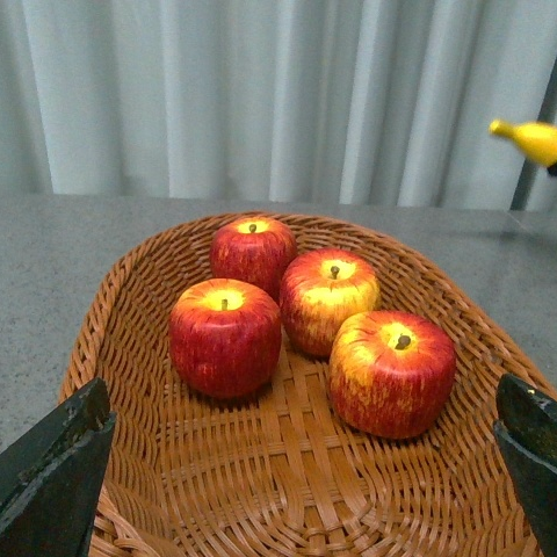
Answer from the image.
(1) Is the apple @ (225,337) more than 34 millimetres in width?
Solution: Yes
